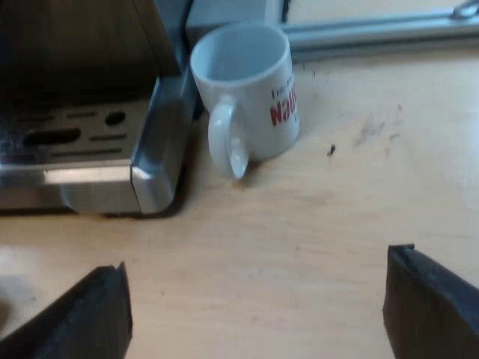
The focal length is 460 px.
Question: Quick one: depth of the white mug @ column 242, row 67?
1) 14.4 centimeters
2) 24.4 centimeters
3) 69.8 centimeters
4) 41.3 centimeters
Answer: 4

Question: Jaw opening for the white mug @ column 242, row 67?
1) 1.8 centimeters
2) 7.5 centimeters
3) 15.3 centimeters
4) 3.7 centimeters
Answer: 2

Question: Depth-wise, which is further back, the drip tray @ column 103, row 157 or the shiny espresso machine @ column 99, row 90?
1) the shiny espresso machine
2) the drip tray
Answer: 1

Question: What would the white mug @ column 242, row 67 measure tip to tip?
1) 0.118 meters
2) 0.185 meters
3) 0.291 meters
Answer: 1

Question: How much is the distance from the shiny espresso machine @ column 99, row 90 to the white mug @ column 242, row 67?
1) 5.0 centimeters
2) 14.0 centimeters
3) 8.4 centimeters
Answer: 2

